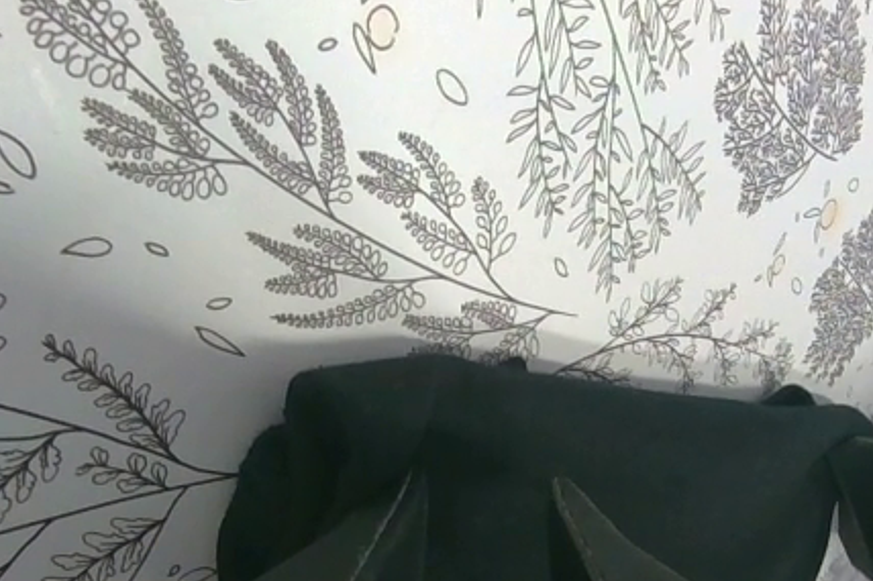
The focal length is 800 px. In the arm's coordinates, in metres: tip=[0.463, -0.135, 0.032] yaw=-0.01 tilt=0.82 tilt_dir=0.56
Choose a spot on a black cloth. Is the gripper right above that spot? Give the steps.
Black cloth: at (712, 484)
Where the gripper would land: (445, 470)
Error right in the image ~ 0.095 m
Error up in the image ~ -0.043 m
Image right, in the arm's axes = (cos(yaw), sin(yaw)) = (cos(-0.01), sin(-0.01)) = (1.000, -0.010)
Image up, in the arm's axes = (-sin(yaw), cos(yaw)) = (0.010, 1.000)
Move = error right * image right + error up * image up = 0.095 * (1.000, -0.010) + (-0.043) * (0.010, 1.000) = (0.095, -0.044) m
New position = tip + move = (0.463, -0.135) + (0.095, -0.044) = (0.558, -0.179) m
Distance to move = sqrt(0.095**2 + (-0.044)**2) = 0.105 m
Lined up (within 0.02 m)? 0.105 >= 0.02, so no
